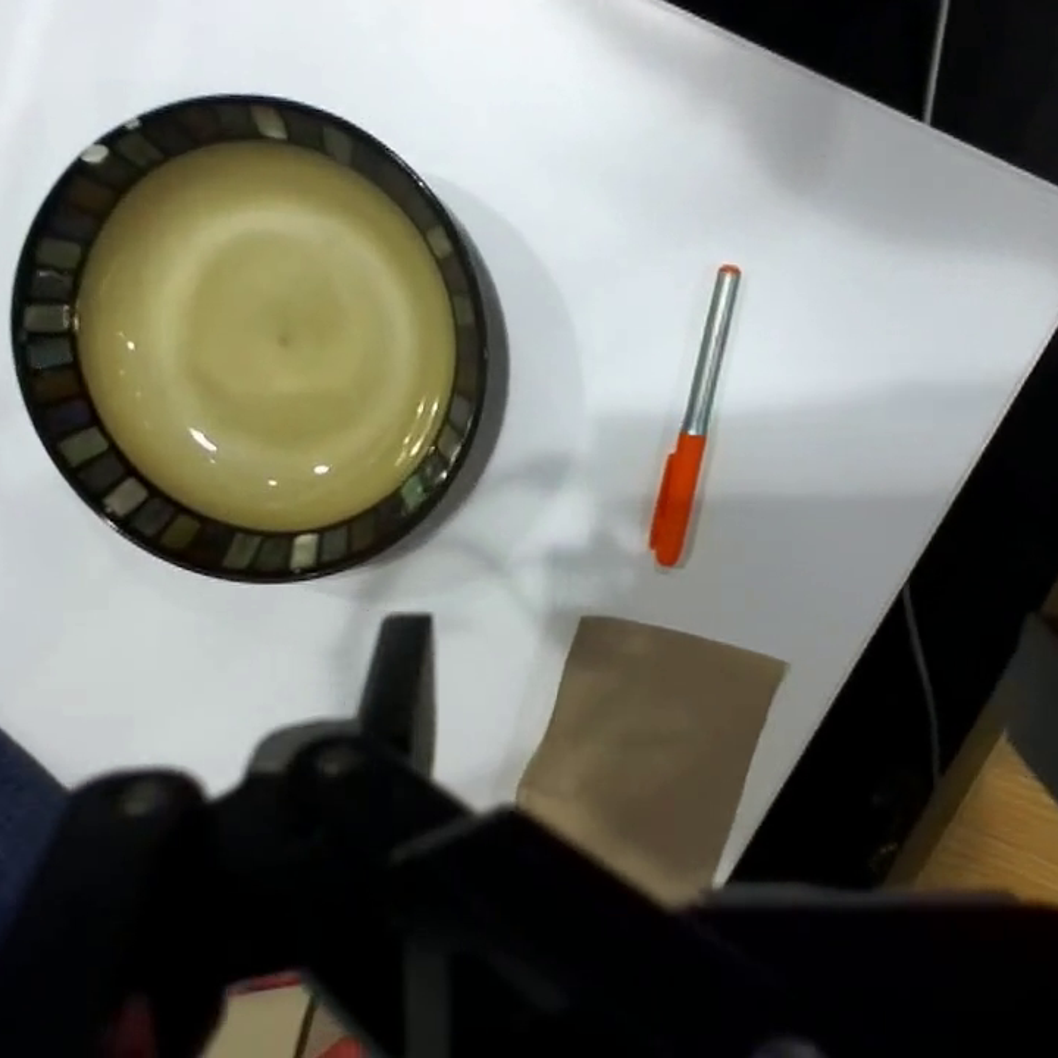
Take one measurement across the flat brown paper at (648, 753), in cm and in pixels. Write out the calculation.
True size: about 10.6 cm
Opposite edges: (551, 719), (744, 788)
Apparent size = sqrt((744 - 551)^2 + (788 - 719)^2) = 205 px
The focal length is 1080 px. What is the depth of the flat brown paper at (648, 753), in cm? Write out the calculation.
Distance = focal length * true size / apparent size = 1080 * 10.6 / 205 = 55.8 cm
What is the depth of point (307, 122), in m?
0.421
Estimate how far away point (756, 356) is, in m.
0.490
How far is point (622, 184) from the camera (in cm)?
47.2
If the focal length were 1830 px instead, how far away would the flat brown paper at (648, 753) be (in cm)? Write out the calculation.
Distance = focal length * true size / apparent size = 1830 * 10.6 / 205 = 94.6 cm
